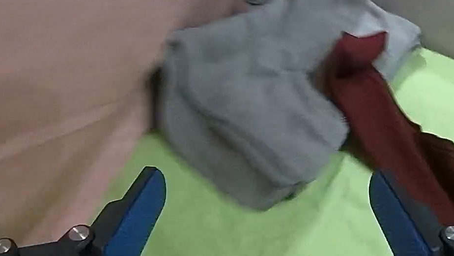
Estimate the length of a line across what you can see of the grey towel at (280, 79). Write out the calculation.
True span: about 24.1 cm
Endpoints: (208, 25), (348, 130)
Span in pixels = sqrt((348 - 208)^2 + (130 - 25)^2) = 175 px
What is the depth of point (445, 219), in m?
0.295
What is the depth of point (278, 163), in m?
0.306
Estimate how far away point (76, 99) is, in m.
0.221
